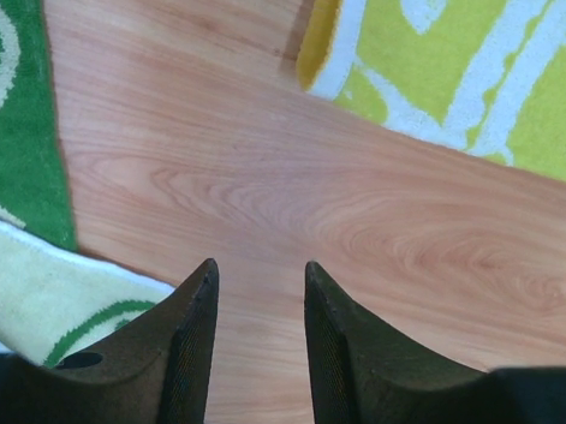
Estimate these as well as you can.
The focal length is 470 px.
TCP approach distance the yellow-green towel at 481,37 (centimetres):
15.9
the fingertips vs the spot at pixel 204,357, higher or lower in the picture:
higher
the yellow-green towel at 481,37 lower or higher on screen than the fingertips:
higher
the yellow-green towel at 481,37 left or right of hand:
right
